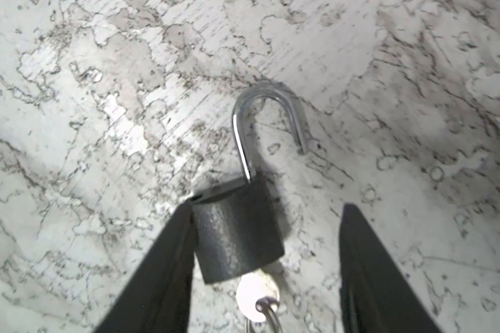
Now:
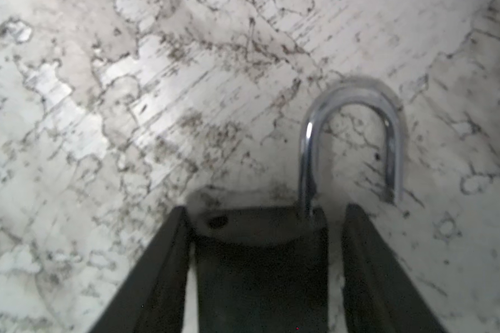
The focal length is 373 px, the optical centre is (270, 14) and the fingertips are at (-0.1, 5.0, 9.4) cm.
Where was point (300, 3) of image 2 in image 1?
[262, 48]
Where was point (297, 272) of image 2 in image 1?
[248, 210]
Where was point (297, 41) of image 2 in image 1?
[262, 72]
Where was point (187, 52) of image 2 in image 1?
[195, 83]
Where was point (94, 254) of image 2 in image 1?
[139, 220]
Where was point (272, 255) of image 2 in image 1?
[233, 200]
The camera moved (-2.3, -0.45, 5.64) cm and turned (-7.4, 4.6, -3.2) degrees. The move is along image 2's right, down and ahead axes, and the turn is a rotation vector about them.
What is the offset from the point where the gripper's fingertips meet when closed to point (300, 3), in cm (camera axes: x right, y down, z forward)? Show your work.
Match in image 1: (262, 48)
Lens distortion: small
Corrected for the turn = (262, 48) rotated by (7.4, -4.6, 3.2) degrees = (231, -2)
Disparity in x = 231 - 300 = -69 px
Pixels from centre = 231 - 270 = -39 px
Depth = (focal length × move right - pixels from centre × move ahead) / disparity = (373 × (-2.3) - (-39) × 5.64) / (-69) = (-857.9 - (-219.96)) / (-69) = -637.94 / (-69) = 9.2 cm
Right of the camera = (x - centre x) × depth / focal length = (300 - 270) × 9.2 / 373 = 0.7 cm
Down from the camera = (y - centre y) × depth / focal length = (3 - 14) × 9.2 / 373 = -0.3 cm
From the fingertips = (right, down, depth) - fingertips = (0.7, -0.3, 9.2) - (-0.1, 5.0, 9.4) = (0.8, -5.3, -0.2) cm
Would the fingertips close on that exact spot? no
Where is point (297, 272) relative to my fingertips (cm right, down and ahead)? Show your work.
Match in image 1: (248, 210)
Lens distortion: small
Corrected for the turn = (248, 210) rotated by (7.4, -4.6, 3.2) degrees = (211, 151)
Disparity in y = 151 - 272 = -121 px
Pixels from centre = 151 - 14 = 137 px
Depth = (focal length × move down - pixels from centre × move ahead) / disparity = (373 × (-0.45) - 137 × 5.64) / (-121) = (-167.85 - 772.68) / (-121) = -940.53 / (-121) = 7.8 cm
Right of the camera ≈ 0.6 cm
Down from the camera ≈ 5.1 cm
From the fingertips = (right, down, depth) - fingertips = (0.6, 5.1, 7.8) - (-0.1, 5.0, 9.4) = (0.7, 0.1, -1.6) cm
Would the fingertips close on that exact spot? yes
